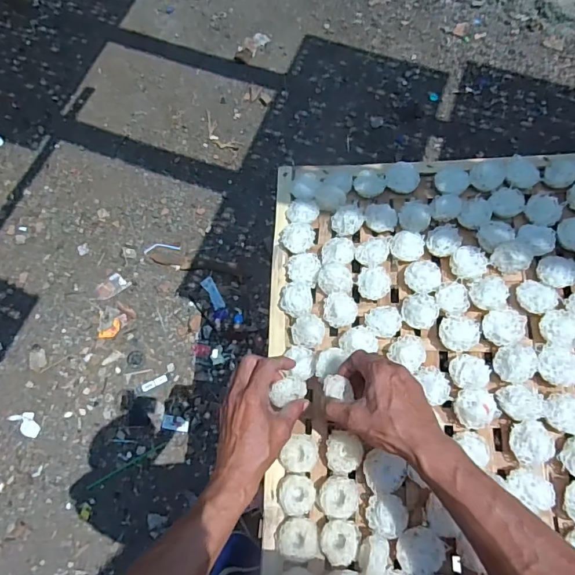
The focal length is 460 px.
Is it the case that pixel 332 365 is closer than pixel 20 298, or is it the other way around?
pixel 332 365

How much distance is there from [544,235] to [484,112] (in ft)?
3.677

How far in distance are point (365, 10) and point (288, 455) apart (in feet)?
5.484

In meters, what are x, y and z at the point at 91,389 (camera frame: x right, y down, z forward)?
(-0.566, 0.294, 1.325)

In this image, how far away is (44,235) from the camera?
148.2 centimetres

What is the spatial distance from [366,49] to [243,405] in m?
1.547

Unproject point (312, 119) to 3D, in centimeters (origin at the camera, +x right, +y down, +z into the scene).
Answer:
(8.5, -57.9, 157.9)

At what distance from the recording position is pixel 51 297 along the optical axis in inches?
56.20

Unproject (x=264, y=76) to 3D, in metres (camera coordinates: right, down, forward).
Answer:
(-0.084, -0.756, 1.648)

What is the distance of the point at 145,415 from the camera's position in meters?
1.293

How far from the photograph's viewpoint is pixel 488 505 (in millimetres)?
373

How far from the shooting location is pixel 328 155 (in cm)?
155.6

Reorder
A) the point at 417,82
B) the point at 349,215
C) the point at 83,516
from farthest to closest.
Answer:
the point at 417,82 → the point at 83,516 → the point at 349,215

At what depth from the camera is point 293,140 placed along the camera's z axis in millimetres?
1563

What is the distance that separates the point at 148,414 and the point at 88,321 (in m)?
0.350

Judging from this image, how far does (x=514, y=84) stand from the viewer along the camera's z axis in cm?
155.3

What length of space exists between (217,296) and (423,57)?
3.628 ft

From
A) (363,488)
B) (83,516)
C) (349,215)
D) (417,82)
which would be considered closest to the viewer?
(363,488)

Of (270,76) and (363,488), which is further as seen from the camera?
(270,76)

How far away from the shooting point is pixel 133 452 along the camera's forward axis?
1.264 m

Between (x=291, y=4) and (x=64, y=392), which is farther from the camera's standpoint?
(x=291, y=4)

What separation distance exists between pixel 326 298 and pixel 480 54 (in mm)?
1405

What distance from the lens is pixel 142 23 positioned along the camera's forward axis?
1.678m
